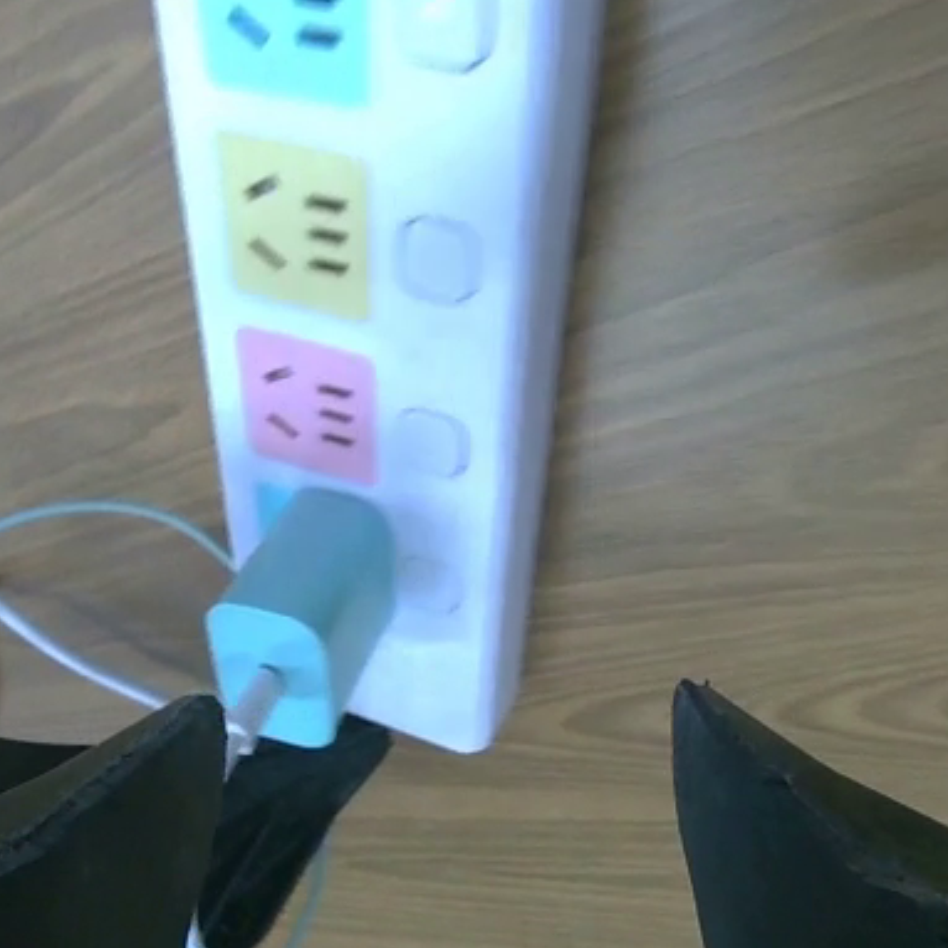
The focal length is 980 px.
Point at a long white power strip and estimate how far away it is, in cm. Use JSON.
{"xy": [384, 137], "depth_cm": 17.4}
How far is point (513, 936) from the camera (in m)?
0.39
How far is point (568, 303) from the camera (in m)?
0.21
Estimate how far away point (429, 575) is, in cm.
23.8
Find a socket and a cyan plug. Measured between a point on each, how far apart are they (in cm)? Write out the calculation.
Socket: at (290, 199), depth ≈ 18.9 cm
Cyan plug: at (308, 607), depth ≈ 20.7 cm
Offset in the image plane ≈ 8.0 cm
Depth offset = 20.7 − 18.9 = 1.8 cm
Straight-line distance = √(offset in the image plane² + depth offset²) = √(8.0² + 1.8²) = 8.2 cm
